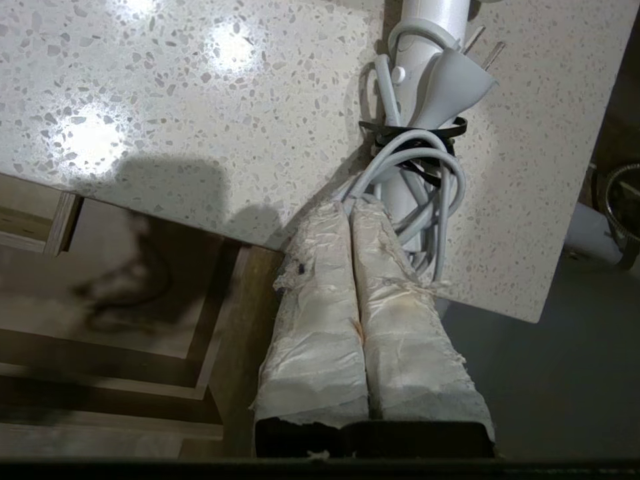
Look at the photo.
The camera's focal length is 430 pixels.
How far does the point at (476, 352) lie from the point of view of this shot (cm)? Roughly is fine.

108 centimetres

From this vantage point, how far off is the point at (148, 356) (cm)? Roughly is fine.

73 centimetres

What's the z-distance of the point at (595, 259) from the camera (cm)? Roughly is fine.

70 centimetres

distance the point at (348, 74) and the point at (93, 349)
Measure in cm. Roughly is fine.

66 centimetres

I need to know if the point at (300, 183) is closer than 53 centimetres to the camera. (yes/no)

Yes

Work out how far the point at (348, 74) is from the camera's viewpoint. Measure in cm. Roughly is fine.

22 centimetres

